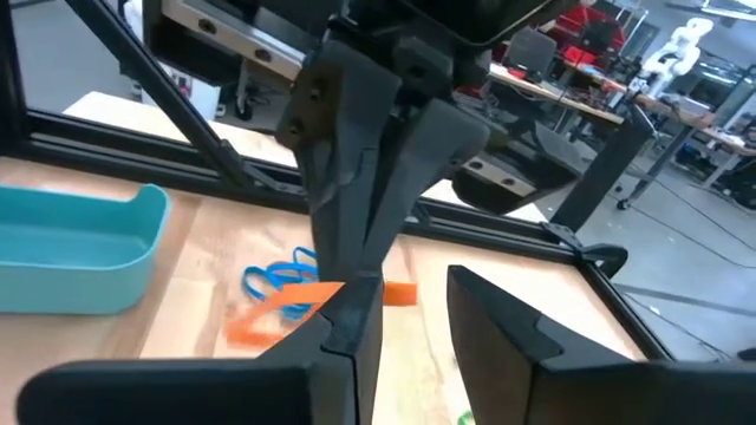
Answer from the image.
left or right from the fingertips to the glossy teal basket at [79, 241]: left
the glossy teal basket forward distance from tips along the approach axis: 18.9 centimeters
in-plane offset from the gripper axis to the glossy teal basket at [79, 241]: 26.0 centimeters to the left and 7.5 centimeters down
